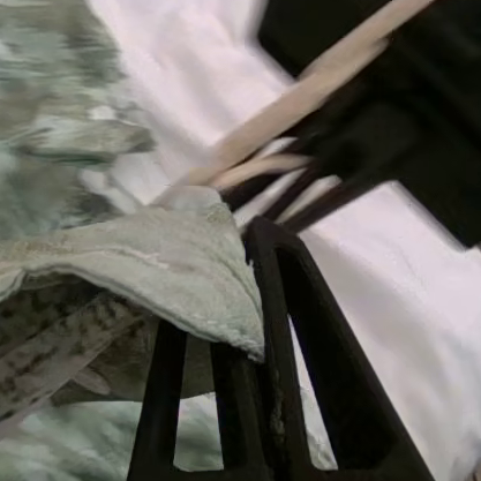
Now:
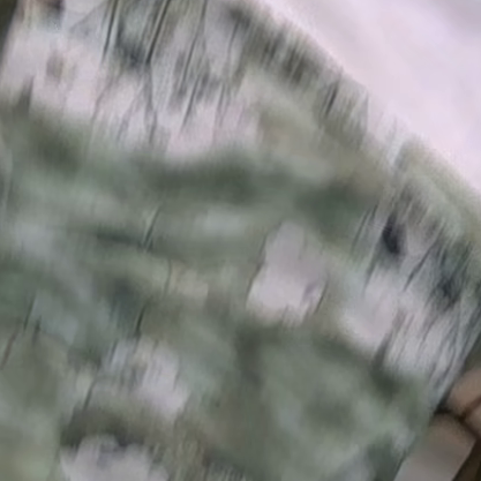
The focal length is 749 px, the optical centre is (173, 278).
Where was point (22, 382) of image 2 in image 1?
out of view
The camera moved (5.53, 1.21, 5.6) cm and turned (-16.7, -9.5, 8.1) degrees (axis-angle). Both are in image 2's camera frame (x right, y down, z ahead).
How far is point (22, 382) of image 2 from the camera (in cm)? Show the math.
Match in image 1: out of view, so can't triangulate
Depth by eye ≈ 34.2 cm
